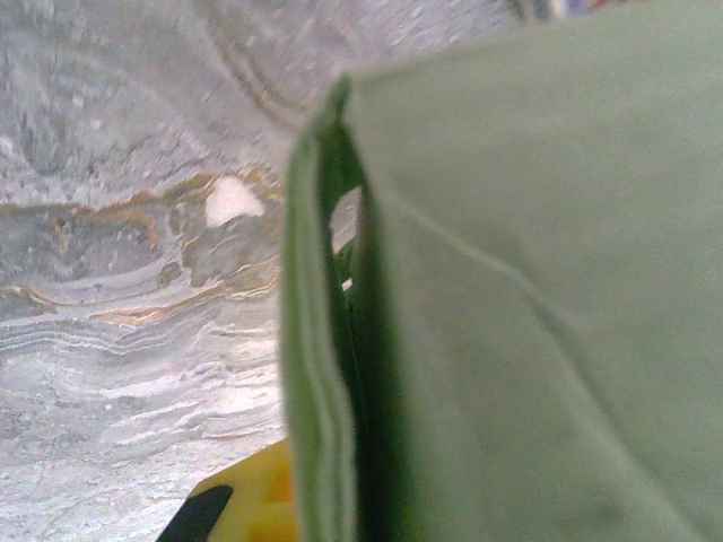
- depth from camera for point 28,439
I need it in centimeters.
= 15
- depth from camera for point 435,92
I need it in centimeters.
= 18
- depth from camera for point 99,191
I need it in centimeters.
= 13
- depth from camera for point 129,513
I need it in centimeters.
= 19
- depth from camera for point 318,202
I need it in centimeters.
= 18
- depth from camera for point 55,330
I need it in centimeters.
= 14
